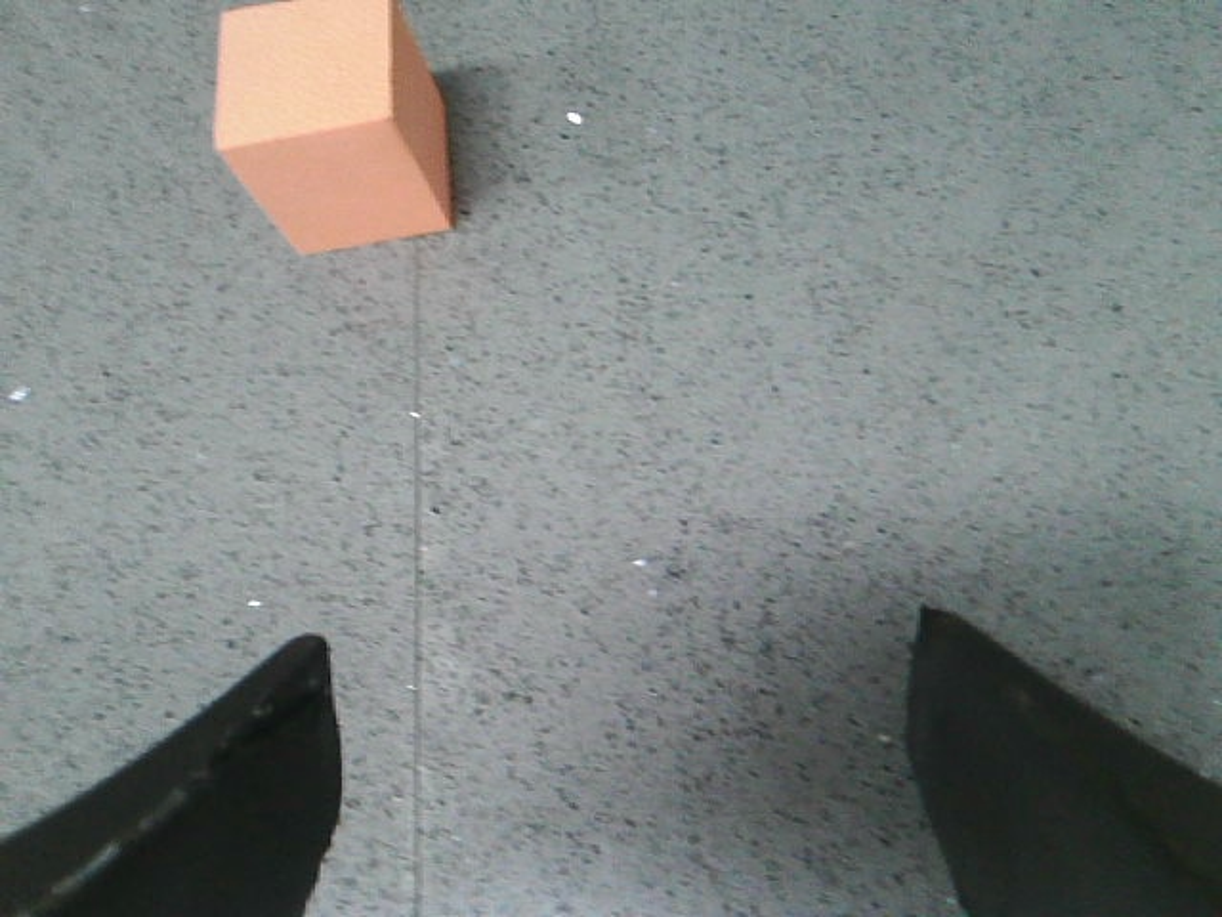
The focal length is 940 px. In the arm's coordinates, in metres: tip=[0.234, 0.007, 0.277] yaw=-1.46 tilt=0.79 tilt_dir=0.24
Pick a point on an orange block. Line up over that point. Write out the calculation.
Orange block: at (329, 128)
Going straight down, the gripper lands at: (703, 789)
Offset right in the picture ~ -0.106 m
Offset up in the picture ~ 0.198 m
Picture right, in the arm's axes = (cos(yaw), sin(yaw)) = (cos(-1.46), sin(-1.46)) = (0.111, -0.994)
Picture up, in the arm's axes = (-sin(yaw), cos(yaw)) = (0.994, 0.111)
Move = offset right * picture right + offset up * picture up = -0.106 * (0.111, -0.994) + 0.198 * (0.994, 0.111) = (0.185, 0.127) m
New position = tip + move = (0.234, 0.007) + (0.185, 0.127) = (0.419, 0.134) m
Length of the move = sqrt(0.185**2 + 0.127**2) = 0.224 m
Lined up before the move (within 0.02 m)? 0.224 >= 0.02, so no
